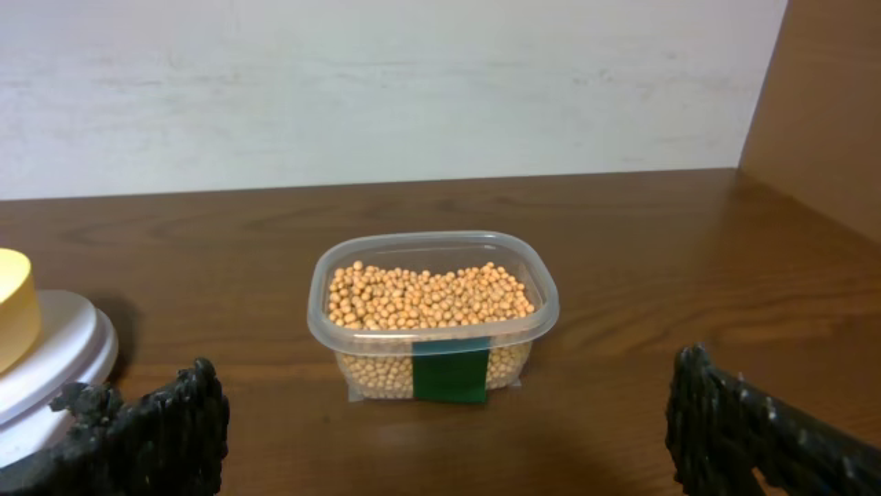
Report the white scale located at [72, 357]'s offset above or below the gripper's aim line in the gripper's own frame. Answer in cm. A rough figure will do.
It's 11 centimetres down.
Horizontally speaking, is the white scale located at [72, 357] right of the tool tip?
no
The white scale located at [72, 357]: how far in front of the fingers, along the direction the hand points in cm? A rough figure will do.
Looks like 15 centimetres.
